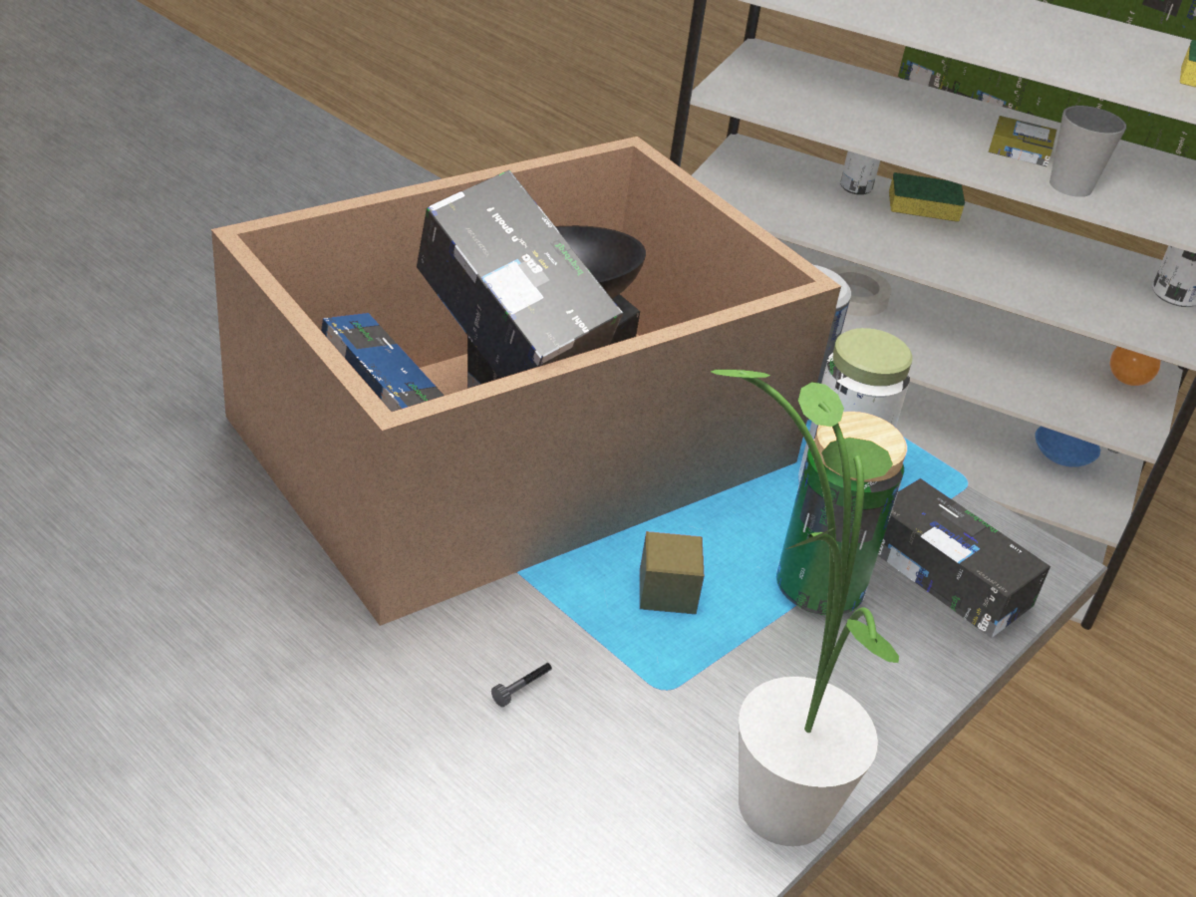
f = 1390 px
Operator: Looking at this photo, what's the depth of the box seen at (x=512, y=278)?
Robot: Approximately 92.1 cm
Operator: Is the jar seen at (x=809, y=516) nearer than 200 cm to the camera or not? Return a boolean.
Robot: True
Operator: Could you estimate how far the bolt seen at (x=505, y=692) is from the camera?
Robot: Approximately 89.6 cm
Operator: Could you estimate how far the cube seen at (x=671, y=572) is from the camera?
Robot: Approximately 96.0 cm
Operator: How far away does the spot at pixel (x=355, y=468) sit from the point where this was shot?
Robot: Approximately 89.7 cm
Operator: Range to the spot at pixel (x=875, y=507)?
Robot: Approximately 93.1 cm
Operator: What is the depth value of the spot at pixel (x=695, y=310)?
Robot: Approximately 116.7 cm
